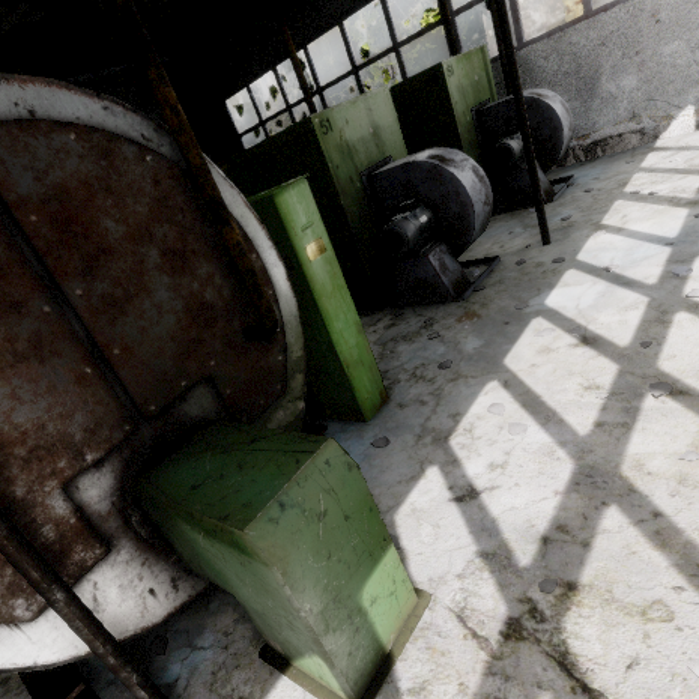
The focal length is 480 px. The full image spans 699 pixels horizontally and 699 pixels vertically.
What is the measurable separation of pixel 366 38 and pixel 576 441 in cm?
2273

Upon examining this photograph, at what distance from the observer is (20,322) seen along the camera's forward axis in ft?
8.52

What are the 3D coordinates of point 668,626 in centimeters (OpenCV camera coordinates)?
(157, 139, 248)

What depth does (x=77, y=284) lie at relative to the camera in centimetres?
285

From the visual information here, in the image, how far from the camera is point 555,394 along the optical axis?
4.45m

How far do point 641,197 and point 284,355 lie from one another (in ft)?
22.5

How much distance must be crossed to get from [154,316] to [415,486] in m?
2.45

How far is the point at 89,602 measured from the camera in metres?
2.85

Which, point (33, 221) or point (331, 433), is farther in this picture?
point (331, 433)

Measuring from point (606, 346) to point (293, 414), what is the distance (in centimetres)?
304

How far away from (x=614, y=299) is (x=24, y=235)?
5556 millimetres

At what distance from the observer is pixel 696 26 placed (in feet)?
31.7

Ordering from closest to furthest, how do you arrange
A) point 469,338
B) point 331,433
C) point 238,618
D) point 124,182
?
point 124,182 < point 238,618 < point 331,433 < point 469,338

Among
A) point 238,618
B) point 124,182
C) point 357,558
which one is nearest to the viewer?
point 357,558

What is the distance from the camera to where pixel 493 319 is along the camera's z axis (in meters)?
6.20

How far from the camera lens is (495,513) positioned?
3.46 meters

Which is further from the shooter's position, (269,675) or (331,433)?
(331,433)

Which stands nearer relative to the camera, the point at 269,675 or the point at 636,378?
the point at 269,675

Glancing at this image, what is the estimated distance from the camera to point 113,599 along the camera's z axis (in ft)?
9.74

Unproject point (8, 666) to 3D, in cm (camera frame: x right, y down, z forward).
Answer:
(-199, 185, 249)

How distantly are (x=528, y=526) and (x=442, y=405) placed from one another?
1.77 meters

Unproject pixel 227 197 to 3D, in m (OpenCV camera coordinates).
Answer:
(-0.97, -1.18, 3.78)

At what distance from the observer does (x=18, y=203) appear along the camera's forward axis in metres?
2.62
